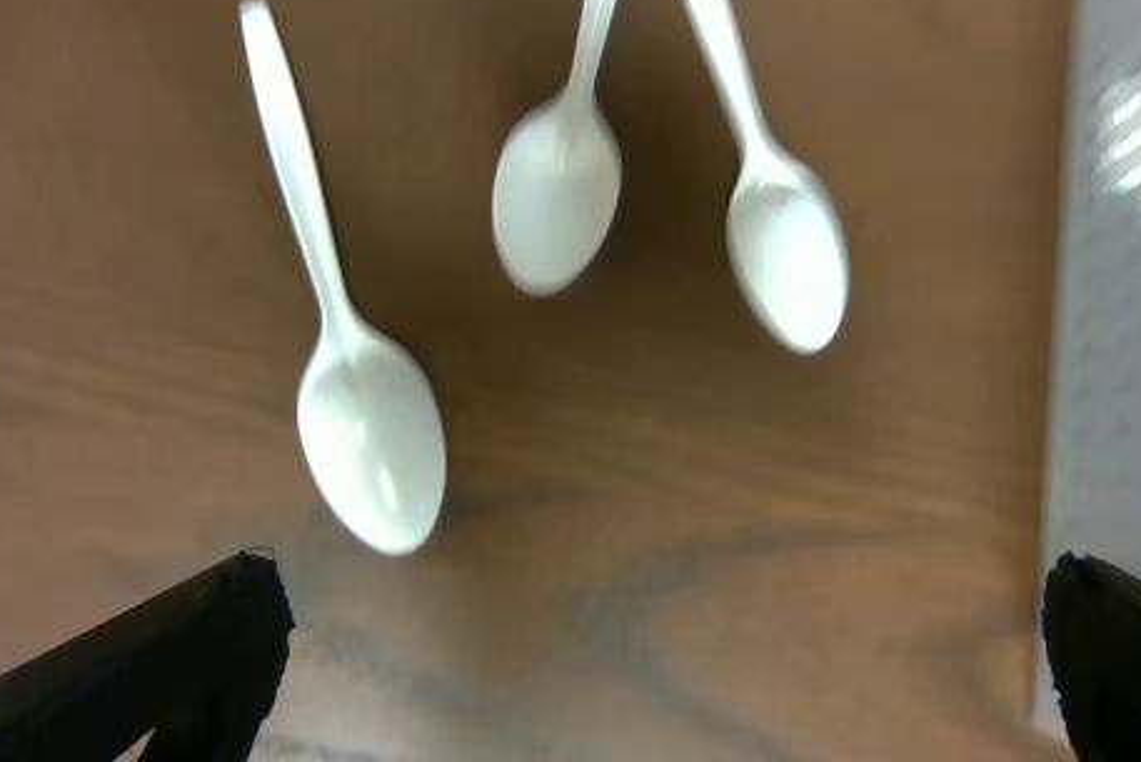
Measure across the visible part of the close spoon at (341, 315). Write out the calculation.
True size: about 17.3 cm
Edges: (263, 1), (401, 554)
Size in pixels = sqrt((401 - 263)^2 + (554 - 1)^2) = 570 px
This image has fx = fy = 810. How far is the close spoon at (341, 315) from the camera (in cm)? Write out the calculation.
Distance = focal length * true size / size in pixels = 810 * 17.3 / 570 = 24.6 cm
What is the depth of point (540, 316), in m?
0.248
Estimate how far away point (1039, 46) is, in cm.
30.8
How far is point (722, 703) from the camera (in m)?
0.237
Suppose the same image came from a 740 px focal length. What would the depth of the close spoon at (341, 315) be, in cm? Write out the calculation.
Distance = focal length * true size / size in pixels = 740 * 17.3 / 570 = 22.5 cm
